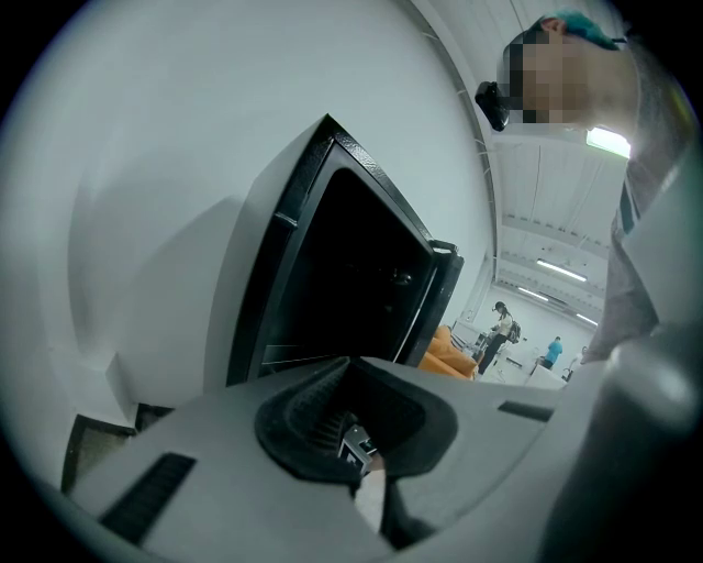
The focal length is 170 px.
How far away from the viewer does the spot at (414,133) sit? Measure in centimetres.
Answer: about 68.8cm
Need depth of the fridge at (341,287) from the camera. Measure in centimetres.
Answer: about 52.3cm
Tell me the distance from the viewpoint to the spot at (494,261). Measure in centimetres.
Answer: about 378.2cm
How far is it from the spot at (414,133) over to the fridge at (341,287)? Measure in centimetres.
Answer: about 91.1cm
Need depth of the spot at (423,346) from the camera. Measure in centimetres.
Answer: about 36.7cm
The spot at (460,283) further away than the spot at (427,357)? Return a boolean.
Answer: true
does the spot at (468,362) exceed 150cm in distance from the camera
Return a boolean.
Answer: false
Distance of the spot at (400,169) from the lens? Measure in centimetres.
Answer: about 71.6cm
